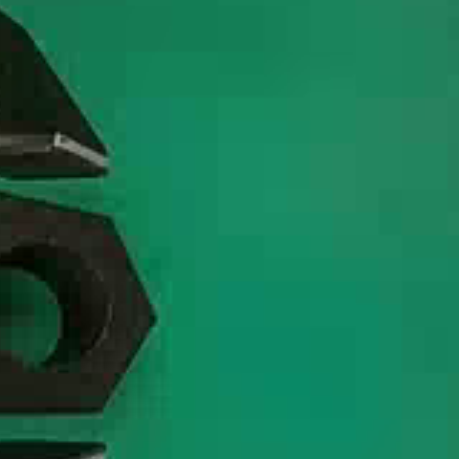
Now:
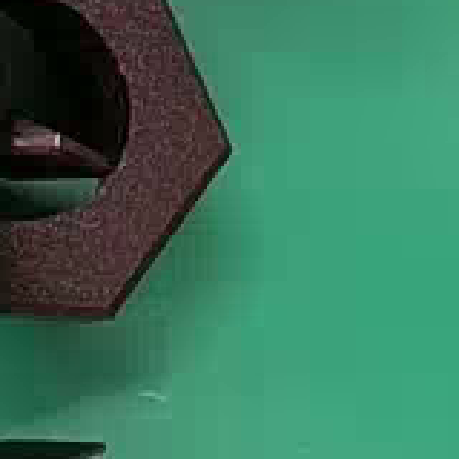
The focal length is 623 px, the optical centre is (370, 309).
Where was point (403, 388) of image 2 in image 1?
[243, 428]
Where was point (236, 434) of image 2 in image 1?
out of view
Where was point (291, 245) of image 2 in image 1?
[167, 349]
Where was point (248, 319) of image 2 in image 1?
[145, 398]
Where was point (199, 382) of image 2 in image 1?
[120, 441]
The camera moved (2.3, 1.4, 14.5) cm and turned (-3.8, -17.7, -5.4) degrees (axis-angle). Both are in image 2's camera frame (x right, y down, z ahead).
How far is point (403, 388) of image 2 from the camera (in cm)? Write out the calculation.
Same point in image 1: (243, 428)
Lens distortion: small
Without the rotation = (243, 428) rotated by (3.8, 17.7, 5.4) degrees = (429, 381)
Parallax in x = 429 − 403 = 26 px
Pixels from centre = 429 − 370 = 59 px
Depth = (focal length × move right − pixels from centre × move ahead) / parallax = (623 × 2.3 − 59 × 14.5) / 26 = (1432.9 − 855.5) / 26 = 577.4 / 26 = 22.2 cm
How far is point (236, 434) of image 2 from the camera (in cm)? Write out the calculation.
Same point in image 1: out of view, so can't triangulate
Estimated depth ≈ 19.4 cm
